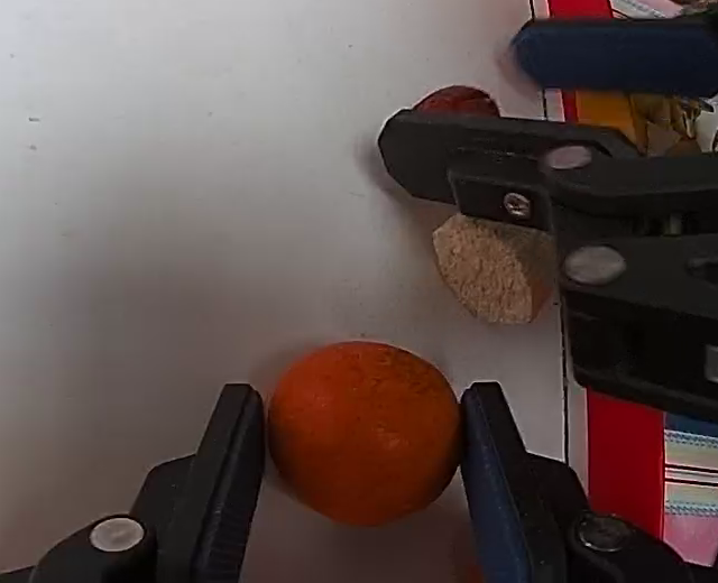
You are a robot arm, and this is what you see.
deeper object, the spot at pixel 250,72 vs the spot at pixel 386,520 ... The spot at pixel 250,72.
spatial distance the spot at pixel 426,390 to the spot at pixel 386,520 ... 2.4 cm.
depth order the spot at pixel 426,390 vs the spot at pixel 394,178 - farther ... The spot at pixel 394,178.
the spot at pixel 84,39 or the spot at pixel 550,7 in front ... The spot at pixel 84,39.
